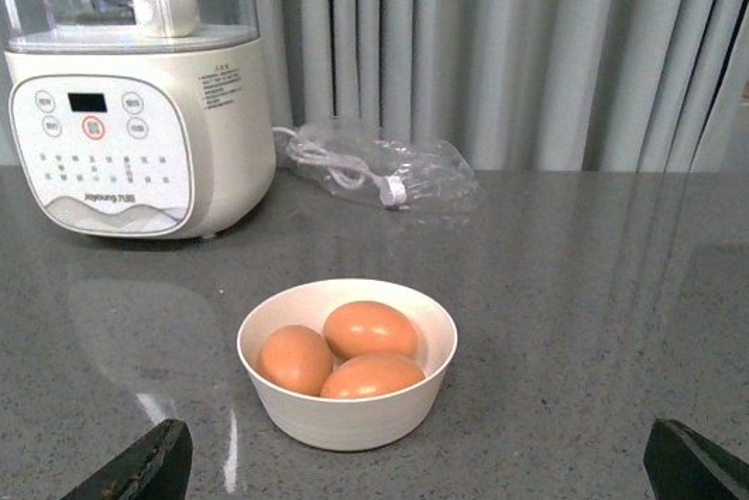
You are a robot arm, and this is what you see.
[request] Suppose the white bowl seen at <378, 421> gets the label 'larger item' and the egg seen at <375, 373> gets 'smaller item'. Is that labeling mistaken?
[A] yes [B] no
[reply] B
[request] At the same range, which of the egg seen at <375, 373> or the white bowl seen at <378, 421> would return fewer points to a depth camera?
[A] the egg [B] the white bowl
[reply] A
